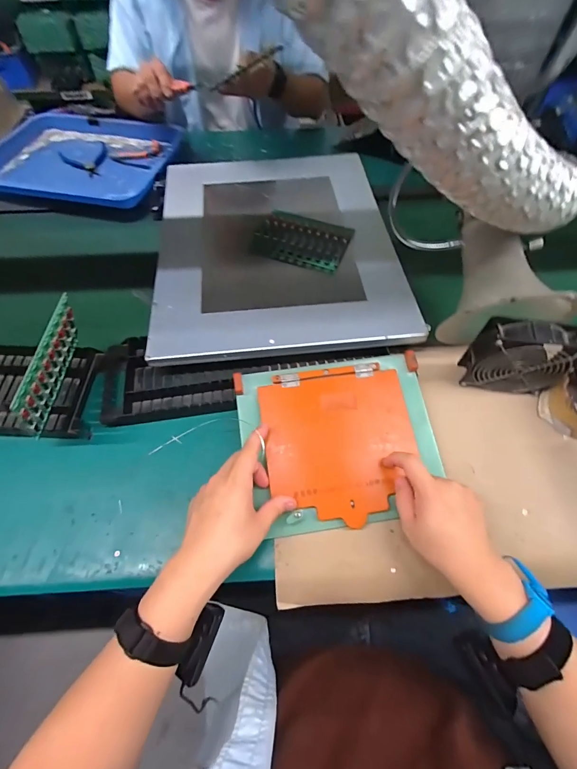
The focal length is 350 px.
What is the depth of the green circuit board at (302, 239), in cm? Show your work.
Edges: (255, 229), (346, 252)
True size across the view ≈ 17.1 cm
Size in pixels = √((346 − 255)² + (252 − 229)²) = 94 px
Distance = focal length × true size ÷ size in pixels = 350 × 17.1 ÷ 94 = 63.7 cm
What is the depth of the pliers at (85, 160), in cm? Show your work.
Edges: (57, 153), (107, 153)
True size across the view ≈ 12.2 cm
Size in pixels = 107 − 57 = 50 px
Distance = focal length × true size ÷ size in pixels = 350 × 12.2 ÷ 50 = 85.4 cm
